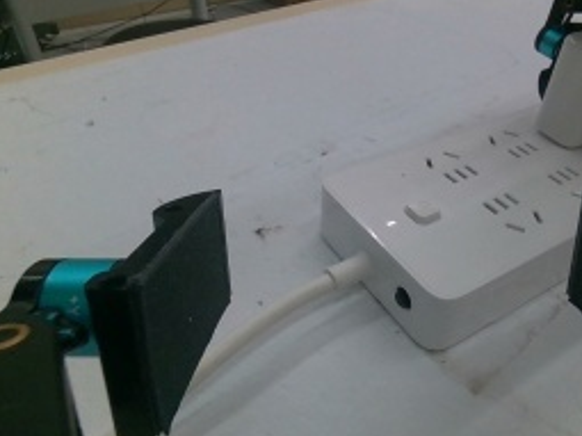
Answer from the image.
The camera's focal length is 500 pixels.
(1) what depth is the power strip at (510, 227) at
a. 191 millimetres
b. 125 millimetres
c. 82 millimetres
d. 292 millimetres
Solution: a.
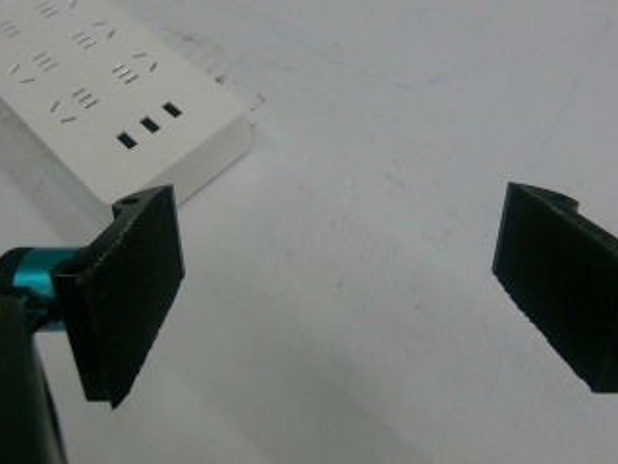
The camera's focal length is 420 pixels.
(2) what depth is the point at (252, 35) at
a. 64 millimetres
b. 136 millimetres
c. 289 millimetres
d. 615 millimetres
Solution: c.
